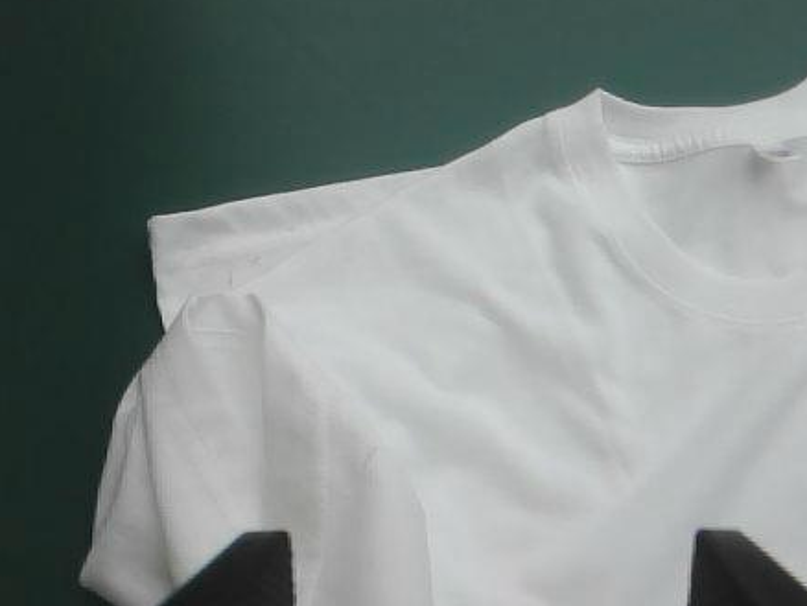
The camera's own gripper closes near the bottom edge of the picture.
1. Work out how far the gripper fingertips are from the T-shirt at (785, 317). Give it in inches.
11.7
